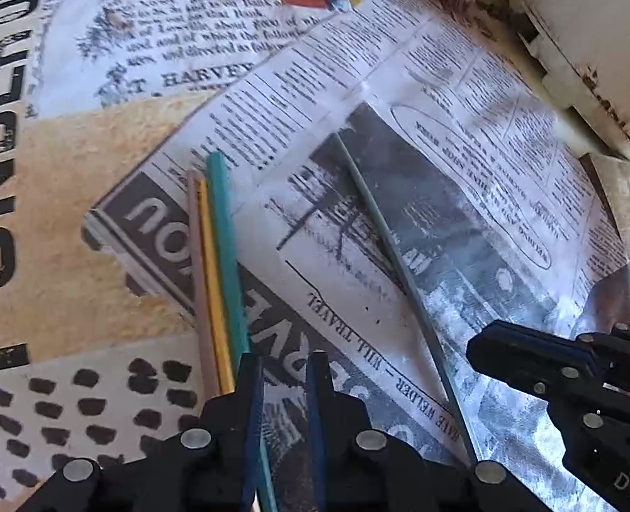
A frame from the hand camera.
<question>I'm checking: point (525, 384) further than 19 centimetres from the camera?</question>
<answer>No</answer>
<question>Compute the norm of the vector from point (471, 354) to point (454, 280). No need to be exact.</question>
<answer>4 centimetres</answer>
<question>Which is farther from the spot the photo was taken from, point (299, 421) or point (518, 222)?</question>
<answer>Point (518, 222)</answer>
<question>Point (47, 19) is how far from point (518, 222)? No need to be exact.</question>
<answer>31 centimetres</answer>
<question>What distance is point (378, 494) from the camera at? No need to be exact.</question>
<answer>7 centimetres</answer>
